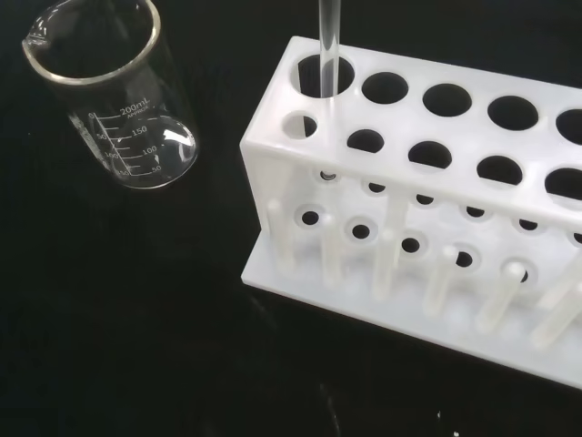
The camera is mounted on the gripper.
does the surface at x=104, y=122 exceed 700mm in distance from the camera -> no
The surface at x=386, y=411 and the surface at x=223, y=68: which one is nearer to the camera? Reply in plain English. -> The surface at x=386, y=411 is in front.
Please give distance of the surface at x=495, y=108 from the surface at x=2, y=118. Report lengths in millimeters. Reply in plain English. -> It's about 319mm.
